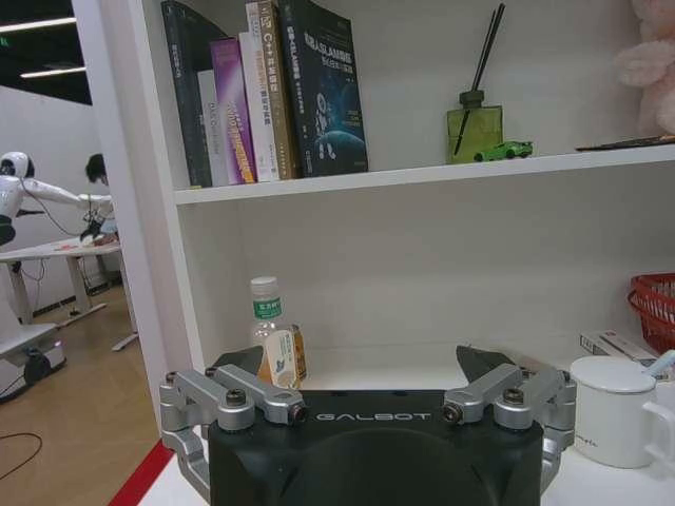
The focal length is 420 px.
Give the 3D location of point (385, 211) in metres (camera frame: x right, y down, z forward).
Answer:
(0.087, -0.089, 0.781)

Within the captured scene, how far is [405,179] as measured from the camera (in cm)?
47.2

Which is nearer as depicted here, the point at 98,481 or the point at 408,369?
the point at 408,369

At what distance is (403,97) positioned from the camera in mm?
733

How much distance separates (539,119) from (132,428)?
2145 millimetres

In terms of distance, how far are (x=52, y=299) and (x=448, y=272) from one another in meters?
4.68

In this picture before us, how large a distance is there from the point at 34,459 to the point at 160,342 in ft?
5.07

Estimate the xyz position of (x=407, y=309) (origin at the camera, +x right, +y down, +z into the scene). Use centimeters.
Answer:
(13.5, 10.0, 81.8)

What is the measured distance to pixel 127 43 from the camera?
0.77 m

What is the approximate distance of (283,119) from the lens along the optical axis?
1.876 ft

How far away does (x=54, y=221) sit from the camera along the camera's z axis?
3751 mm

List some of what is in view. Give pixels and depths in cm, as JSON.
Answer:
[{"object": "green reed diffuser", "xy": [474, 125], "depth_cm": 69.7}, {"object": "small bottle", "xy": [269, 332], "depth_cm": 61.9}, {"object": "white mug", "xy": [612, 409], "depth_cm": 44.7}, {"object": "tiny green toy car", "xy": [505, 151], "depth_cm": 56.8}]

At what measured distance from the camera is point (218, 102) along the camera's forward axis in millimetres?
604

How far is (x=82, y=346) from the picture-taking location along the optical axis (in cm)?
317.1

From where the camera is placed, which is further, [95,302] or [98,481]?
[95,302]

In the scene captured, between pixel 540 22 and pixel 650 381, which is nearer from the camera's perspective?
pixel 650 381

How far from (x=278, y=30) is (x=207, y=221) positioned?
302 mm

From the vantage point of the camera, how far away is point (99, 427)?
2039 millimetres
